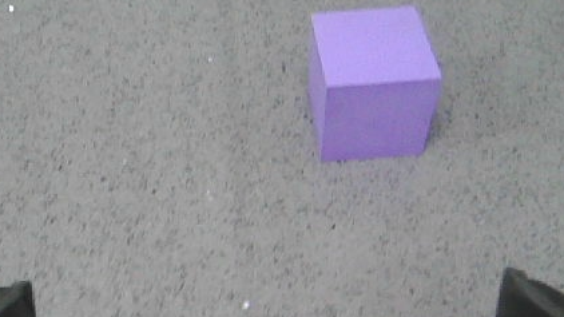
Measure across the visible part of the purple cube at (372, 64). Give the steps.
True size: about 8.4 cm
Endpoints: (368, 10), (380, 157)
Size in the image = sqrt((380 - 368)^2 + (157 - 10)^2) = 147 px
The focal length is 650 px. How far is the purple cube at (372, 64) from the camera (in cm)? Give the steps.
Distance from the camera = focal length * true size / size in the image = 650 * 8.4 / 147 = 37.1 cm
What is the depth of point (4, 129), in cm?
40.6
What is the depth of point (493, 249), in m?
0.344
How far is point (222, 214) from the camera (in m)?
0.361
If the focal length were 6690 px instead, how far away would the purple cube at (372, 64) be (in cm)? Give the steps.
Distance from the camera = focal length * true size / size in the image = 6690 * 8.4 / 147 = 382.3 cm
